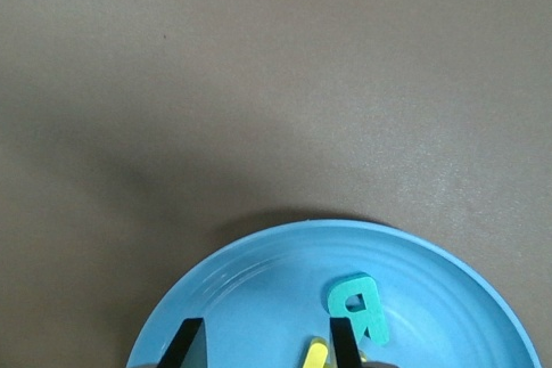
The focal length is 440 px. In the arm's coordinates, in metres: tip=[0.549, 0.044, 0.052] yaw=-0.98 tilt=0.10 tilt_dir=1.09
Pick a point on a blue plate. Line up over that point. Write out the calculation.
Blue plate: pixel (260, 291)
Spot straight below the gripper: (277, 298)
Error right in the image ≈ -0.009 m
Error up in the image ≈ 0.005 m
Image right, in the arm's axes = (cos(yaw), sin(yaw)) = (cos(-0.98), sin(-0.98)) = (0.557, -0.830)
Image up, in the arm's axes = (-sin(yaw), cos(yaw)) = (0.830, 0.557)
Move = error right × image right + error up × image up = -0.009 × (0.557, -0.830) + 0.005 × (0.830, 0.557) = (-0.001, 0.010) m
New position = tip + move = (0.549, 0.044) + (-0.001, 0.010) = (0.548, 0.054) m
Distance to move = √((-0.001)² + 0.010²) = 0.010 m
Lined up already (within 0.02 m)? 0.010 < 0.02, so yes
